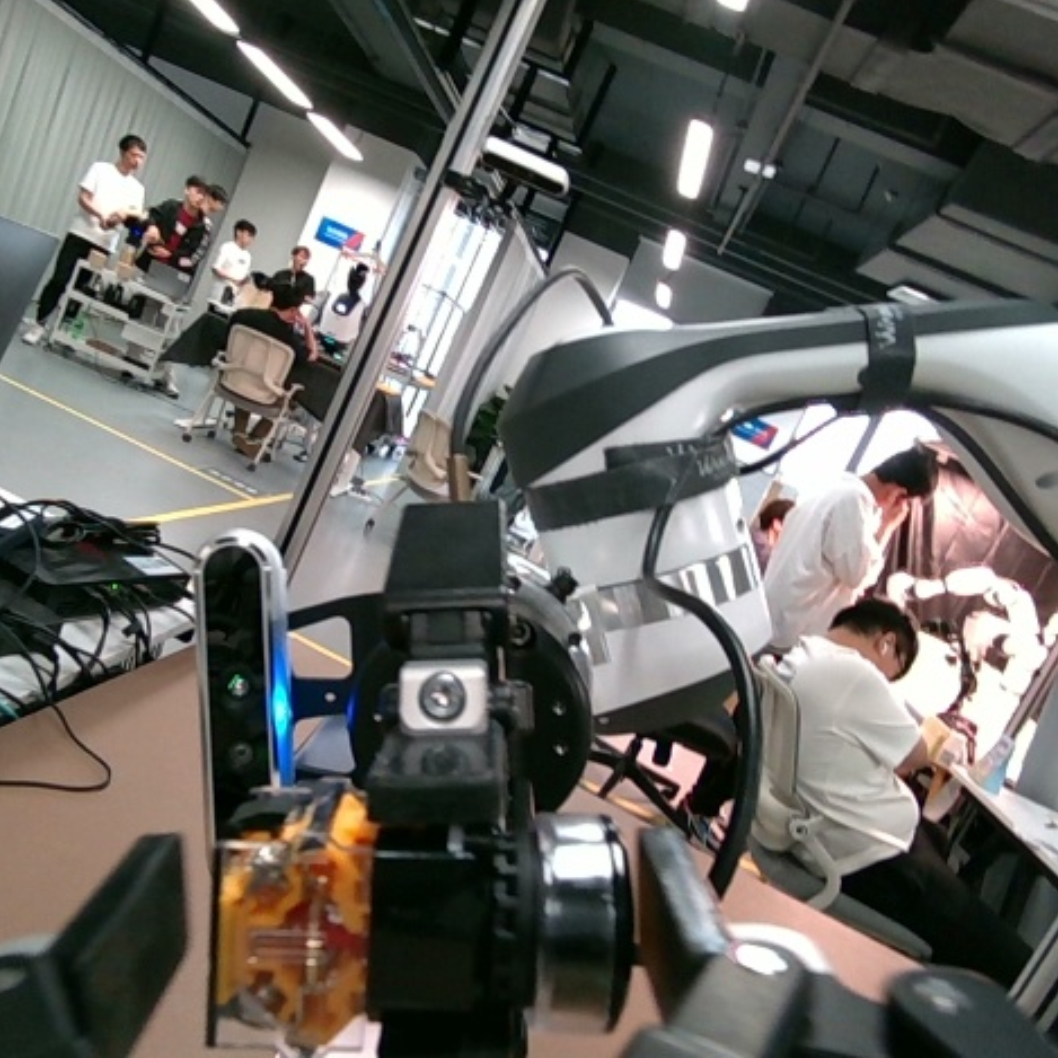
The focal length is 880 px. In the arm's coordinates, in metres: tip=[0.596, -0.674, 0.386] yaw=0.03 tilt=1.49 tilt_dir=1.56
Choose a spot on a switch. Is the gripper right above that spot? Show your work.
Switch: at (289, 921)
Spot straight below the gripper: (415, 857)
Gap right in the image ≈ -0.019 m
Gap up in the image ≈ -0.017 m
Image right, in the arm's axes = (cos(yaw), sin(yaw)) = (cos(0.03), sin(0.03)) = (1.000, 0.030)
Image up, in the arm's axes = (-sin(yaw), cos(yaw)) = (-0.030, 1.000)
Move = gap right × image right + gap up × image up = -0.019 × (1.000, 0.030) + (-0.017) × (-0.030, 1.000) = (-0.018, -0.018) m
Target = tip + move = (0.596, -0.674) + (-0.018, -0.018) = (0.578, -0.692) m
Length of the move = √((-0.018)² + (-0.018)²) = 0.025 m
Lined up (within 0.02 m)? 0.025 ≥ 0.02, so no
